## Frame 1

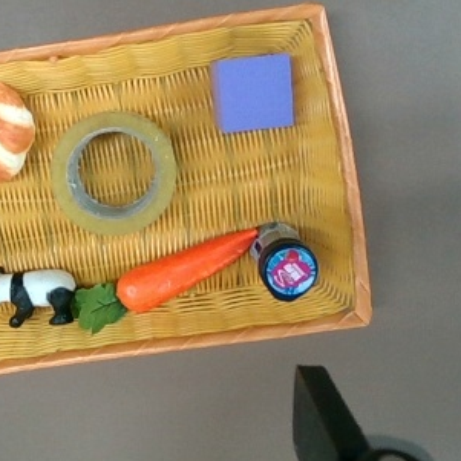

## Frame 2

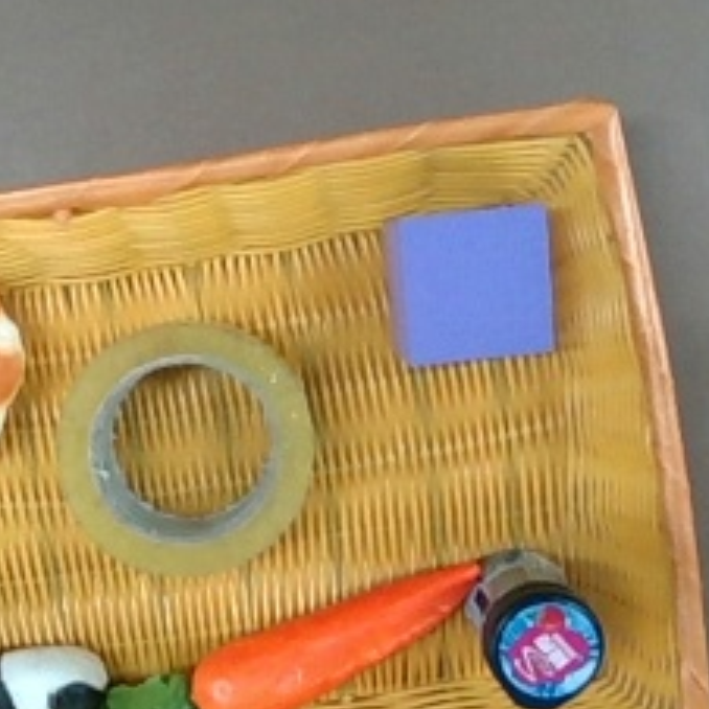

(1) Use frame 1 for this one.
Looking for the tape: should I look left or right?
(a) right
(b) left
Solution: b
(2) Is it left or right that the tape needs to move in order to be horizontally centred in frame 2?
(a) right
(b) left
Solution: a
